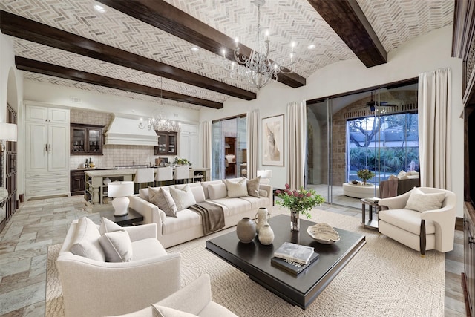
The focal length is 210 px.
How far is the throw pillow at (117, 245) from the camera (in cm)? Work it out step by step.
Opposite edges: (99, 243), (131, 243)
Physical span ≈ 23.5 cm
Apparent span = 131 − 99 = 32 px
Depth = focal length × physical span ÷ apparent span = 210 × 23.5 ÷ 32 = 154.2 cm
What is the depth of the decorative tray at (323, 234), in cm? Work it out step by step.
Opposite edges: (309, 225), (336, 242)
Physical span ≈ 32.9 cm
Apparent span = √((336 − 309)² + (242 − 225)²) = 32 px
Depth = focal length × physical span ÷ apparent span = 210 × 32.9 ÷ 32 = 215.9 cm
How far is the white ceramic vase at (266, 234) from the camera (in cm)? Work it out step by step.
Opposite edges: (266, 224), (266, 245)
Physical span ≈ 21.4 cm
Apparent span = 245 − 224 = 21 px
Depth = focal length × physical span ÷ apparent span = 210 × 21.4 ÷ 21 = 214.0 cm
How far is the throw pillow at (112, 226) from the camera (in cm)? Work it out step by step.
Opposite edges: (99, 228), (122, 228)
Physical span ≈ 21.9 cm
Apparent span = 122 − 99 = 23 px
Depth = focal length × physical span ÷ apparent span = 210 × 21.9 ÷ 23 = 200.0 cm
